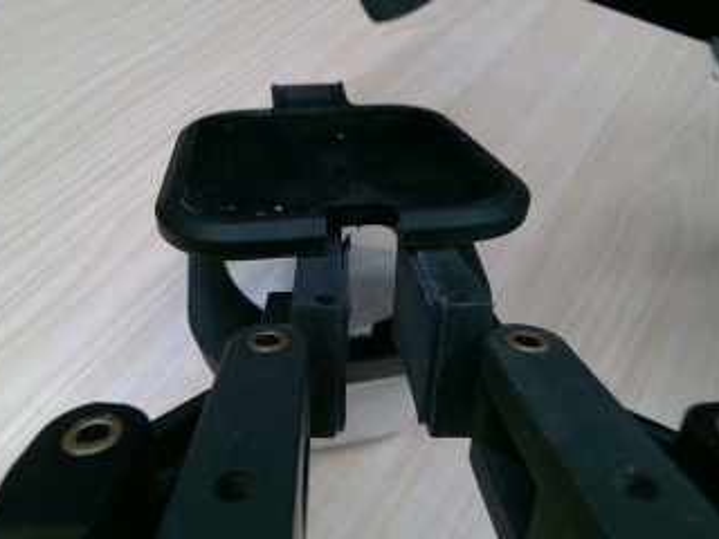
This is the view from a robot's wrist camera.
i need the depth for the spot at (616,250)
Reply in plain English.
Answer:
Looking through the camera, the spot at (616,250) is about 24.3 cm away.
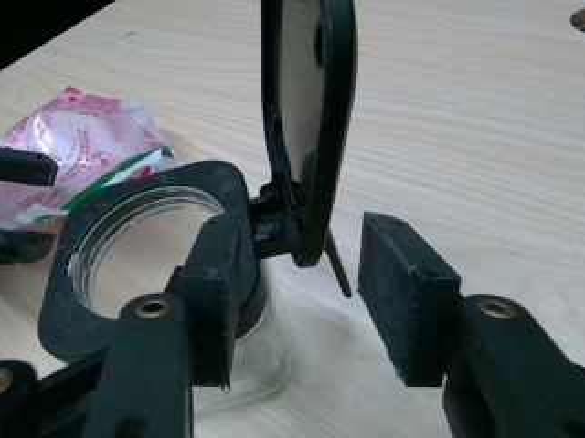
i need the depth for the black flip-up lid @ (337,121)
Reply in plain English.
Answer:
Looking through the camera, the black flip-up lid @ (337,121) is about 6.8 cm away.
